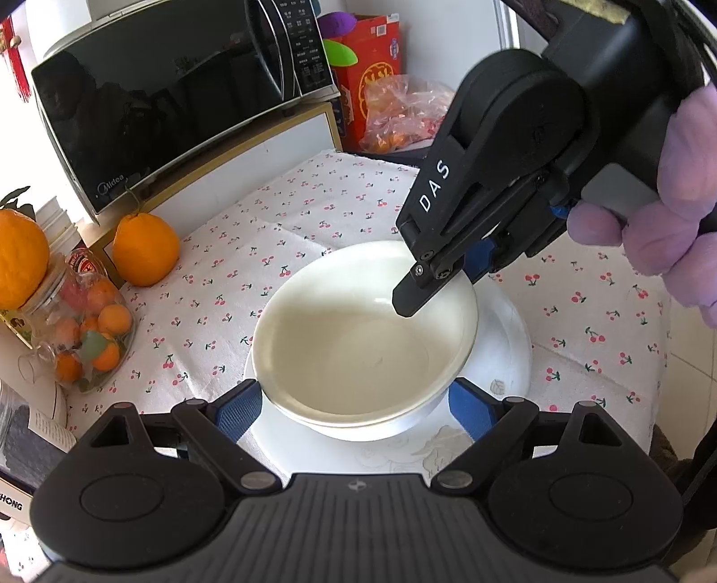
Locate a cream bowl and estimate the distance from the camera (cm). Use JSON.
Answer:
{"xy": [358, 340], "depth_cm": 19.1}

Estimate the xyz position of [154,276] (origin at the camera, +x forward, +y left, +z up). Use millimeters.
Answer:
(373, 259, 37)

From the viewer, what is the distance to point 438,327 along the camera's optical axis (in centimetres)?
17.1

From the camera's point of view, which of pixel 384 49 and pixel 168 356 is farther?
pixel 384 49

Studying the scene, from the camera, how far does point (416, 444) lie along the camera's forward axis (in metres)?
0.167

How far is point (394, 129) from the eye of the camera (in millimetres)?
678

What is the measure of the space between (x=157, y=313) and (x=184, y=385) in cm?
12.4

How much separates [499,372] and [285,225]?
31.9cm

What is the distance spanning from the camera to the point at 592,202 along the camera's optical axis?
9.6 centimetres

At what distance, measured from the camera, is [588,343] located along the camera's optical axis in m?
0.207

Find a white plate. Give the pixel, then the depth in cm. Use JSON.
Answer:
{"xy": [501, 358], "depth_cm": 18.0}

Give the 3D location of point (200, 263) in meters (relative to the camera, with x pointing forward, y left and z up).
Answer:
(0.395, 0.200, 0.053)

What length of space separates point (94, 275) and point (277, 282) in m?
0.224

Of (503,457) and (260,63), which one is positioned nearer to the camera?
(503,457)

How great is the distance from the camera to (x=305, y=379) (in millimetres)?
170

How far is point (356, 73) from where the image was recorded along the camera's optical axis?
2.075 ft

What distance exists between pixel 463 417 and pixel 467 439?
0.050m

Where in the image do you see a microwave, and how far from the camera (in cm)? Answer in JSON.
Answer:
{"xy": [170, 90], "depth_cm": 33.0}

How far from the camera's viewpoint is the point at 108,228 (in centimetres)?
38.5
